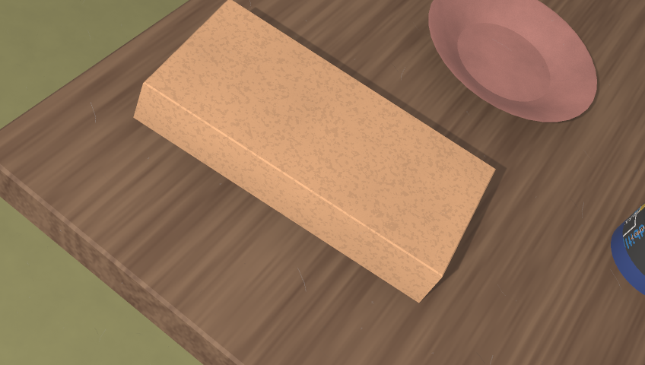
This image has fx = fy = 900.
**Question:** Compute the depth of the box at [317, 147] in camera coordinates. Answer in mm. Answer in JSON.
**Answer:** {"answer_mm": 570}

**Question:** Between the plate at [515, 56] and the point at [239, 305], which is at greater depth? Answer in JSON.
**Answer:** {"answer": "plate at [515, 56]"}

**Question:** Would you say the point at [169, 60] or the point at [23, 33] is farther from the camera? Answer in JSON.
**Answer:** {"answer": "point at [23, 33]"}

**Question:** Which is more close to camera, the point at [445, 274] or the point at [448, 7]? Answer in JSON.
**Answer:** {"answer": "point at [445, 274]"}

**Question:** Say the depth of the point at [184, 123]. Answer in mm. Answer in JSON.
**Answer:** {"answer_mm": 560}

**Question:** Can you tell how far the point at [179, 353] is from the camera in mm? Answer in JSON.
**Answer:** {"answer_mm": 1420}

